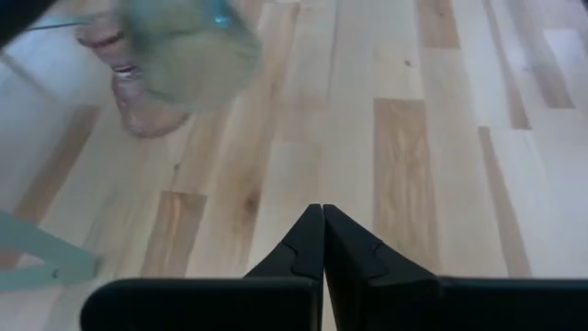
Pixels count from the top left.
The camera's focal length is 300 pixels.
Q1. Camera distance of the point at x=468, y=259? Use a full sentence.
A1. The camera is separated from the point at x=468, y=259 by 8.5 inches.

Q2. Tell me which of the point at x=103, y=159 and the point at x=516, y=268 is more distant from the lens. Use a full sentence.
A2. Comparing how far the point at x=103, y=159 and the point at x=516, y=268 are from the camera, the farther is the point at x=103, y=159.

Q3. Is the point at x=464, y=23 nearer to the point the photo was taken from than the point at x=239, y=182?
A3. no

Q4. Work out how far the point at x=220, y=154 is from the camera's viewpoint. Use a full sentence.
A4. The point at x=220, y=154 appears at a camera distance of 10.7 inches.

Q5. Tell me how far into the scene the point at x=157, y=129 sits, measured from the camera. Use a full sentence.
A5. The point at x=157, y=129 lies at roughly 11.3 inches from the camera.

Q6. dist the point at x=516, y=268 to the point at x=239, y=182? Use a full sentence.
A6. The distance of the point at x=516, y=268 from the point at x=239, y=182 is about 8.7 inches.

Q7. Between the point at x=220, y=154 and the point at x=464, y=23, how far is it? Use a full sentence.
A7. The distance of the point at x=464, y=23 from the point at x=220, y=154 is about 12.5 inches.

